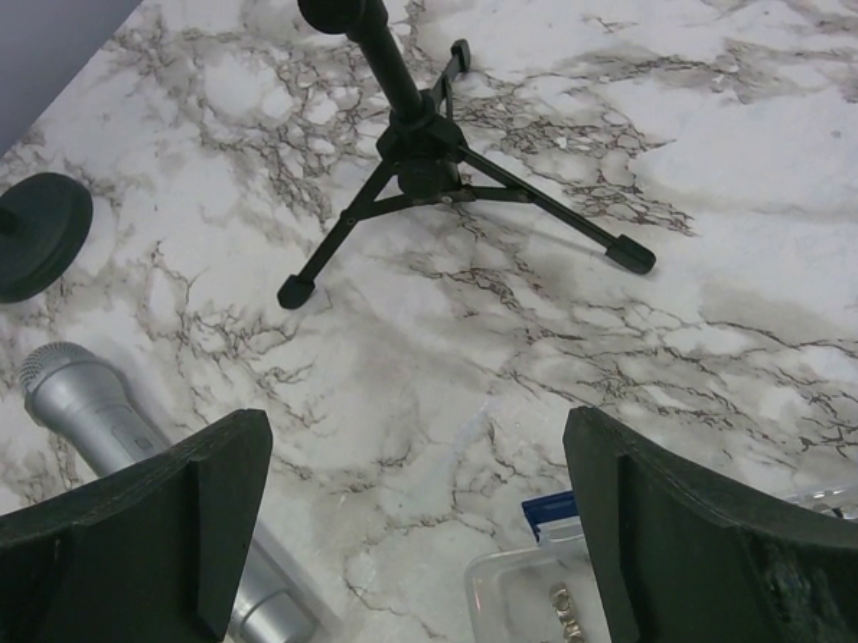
In camera directions, the tripod stand located at x=424, y=147 must be moved to the silver microphone located at x=75, y=392 by 19.2 centimetres left, 11.7 centimetres down and 4.4 centimetres forward.
The depth of the small black stand located at x=29, y=234 relative to the tripod stand located at x=424, y=147, from the camera's perspective: farther.
If the tripod stand located at x=424, y=147 were picked up and set down at the small black stand located at x=29, y=234, it would have traveled across the image to the left.
